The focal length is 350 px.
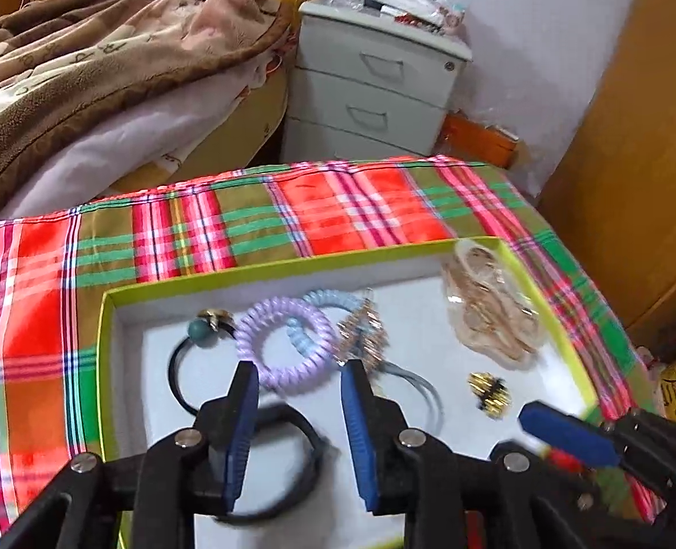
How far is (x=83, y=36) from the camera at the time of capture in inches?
21.08

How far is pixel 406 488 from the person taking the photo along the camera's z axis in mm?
68

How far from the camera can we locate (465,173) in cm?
37.6

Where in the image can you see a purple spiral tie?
[285,345]

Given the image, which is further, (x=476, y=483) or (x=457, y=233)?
(x=457, y=233)

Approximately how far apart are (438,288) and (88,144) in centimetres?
40.2

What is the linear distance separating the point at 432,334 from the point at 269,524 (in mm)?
151

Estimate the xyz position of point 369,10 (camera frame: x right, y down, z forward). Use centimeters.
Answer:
(10.1, -66.3, 70.2)

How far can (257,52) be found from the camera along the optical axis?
1.725 ft

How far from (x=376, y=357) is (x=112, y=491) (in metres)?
0.150

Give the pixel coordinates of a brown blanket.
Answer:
(18, 76)

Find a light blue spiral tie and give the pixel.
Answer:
(329, 302)

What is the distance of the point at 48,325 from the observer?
0.507 feet

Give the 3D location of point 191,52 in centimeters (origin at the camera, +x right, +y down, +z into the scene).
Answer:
(-23.1, -37.2, 46.1)

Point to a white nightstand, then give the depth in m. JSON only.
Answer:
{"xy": [378, 76], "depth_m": 0.725}

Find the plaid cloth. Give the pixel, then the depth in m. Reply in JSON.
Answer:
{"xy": [18, 322], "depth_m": 0.146}

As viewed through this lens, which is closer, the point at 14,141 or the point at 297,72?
the point at 14,141

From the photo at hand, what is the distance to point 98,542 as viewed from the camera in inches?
1.66

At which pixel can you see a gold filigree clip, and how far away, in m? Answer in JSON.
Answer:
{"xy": [361, 330], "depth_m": 0.192}

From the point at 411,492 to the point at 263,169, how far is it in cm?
27.9

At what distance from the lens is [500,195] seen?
36.7cm

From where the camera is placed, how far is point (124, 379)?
15.3 centimetres

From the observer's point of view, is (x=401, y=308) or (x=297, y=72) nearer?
(x=401, y=308)
